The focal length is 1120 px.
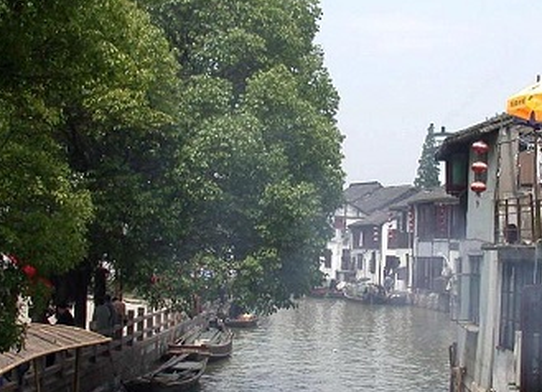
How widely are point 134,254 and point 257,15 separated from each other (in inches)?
292

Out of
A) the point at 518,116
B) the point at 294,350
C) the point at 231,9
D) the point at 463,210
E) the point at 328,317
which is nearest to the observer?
the point at 518,116

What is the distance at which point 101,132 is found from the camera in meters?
23.9

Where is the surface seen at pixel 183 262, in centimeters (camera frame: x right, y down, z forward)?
(-206, 158, 2674)

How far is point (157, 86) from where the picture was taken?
24.7 m

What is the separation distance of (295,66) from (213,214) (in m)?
5.76

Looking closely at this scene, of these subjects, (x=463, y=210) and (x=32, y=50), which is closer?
(x=32, y=50)

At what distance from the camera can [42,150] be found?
1307 cm

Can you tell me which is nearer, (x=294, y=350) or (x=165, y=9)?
(x=165, y=9)

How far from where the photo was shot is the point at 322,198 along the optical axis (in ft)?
96.2

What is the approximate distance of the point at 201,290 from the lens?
86.3ft

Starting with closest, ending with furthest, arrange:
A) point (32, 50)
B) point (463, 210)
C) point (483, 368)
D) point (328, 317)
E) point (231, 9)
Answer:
point (32, 50)
point (483, 368)
point (231, 9)
point (463, 210)
point (328, 317)

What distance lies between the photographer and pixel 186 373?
32103mm

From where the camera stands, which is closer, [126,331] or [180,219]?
[180,219]

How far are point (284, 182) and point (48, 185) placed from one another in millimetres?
13889

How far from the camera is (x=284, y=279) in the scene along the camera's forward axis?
27947 millimetres

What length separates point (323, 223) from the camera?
2954 cm

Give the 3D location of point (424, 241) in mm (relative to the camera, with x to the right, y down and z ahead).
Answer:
(9555, 2826, 69542)

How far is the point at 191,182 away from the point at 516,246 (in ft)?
25.1

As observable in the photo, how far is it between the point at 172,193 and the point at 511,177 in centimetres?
750

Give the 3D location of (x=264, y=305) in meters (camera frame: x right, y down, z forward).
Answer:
(-0.16, 2.71, 27.79)

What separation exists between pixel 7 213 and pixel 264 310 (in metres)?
17.1

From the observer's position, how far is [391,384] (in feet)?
112
